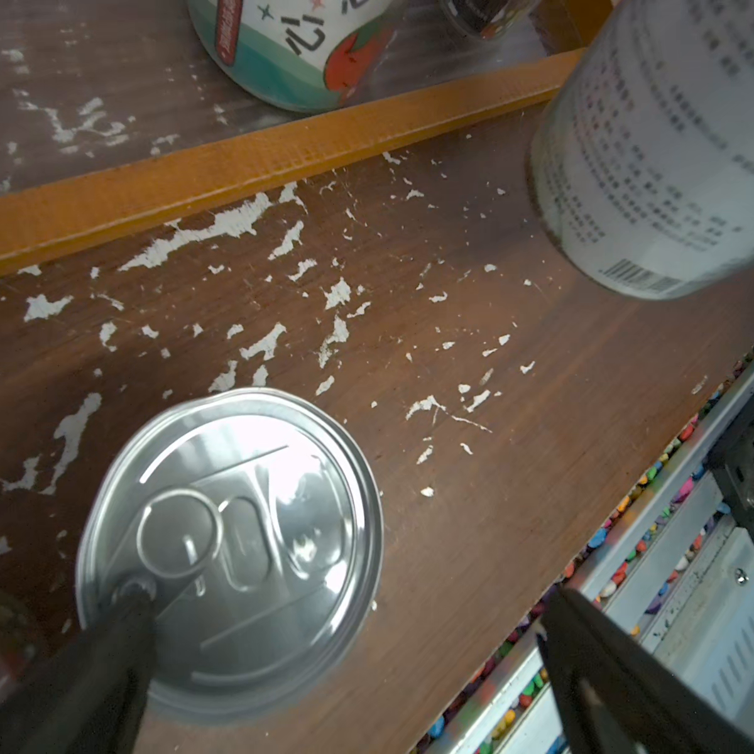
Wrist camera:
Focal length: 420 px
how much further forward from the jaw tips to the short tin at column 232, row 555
12 millimetres
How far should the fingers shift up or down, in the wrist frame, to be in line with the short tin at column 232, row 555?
3 millimetres up
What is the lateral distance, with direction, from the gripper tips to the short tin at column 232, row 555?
28 millimetres left
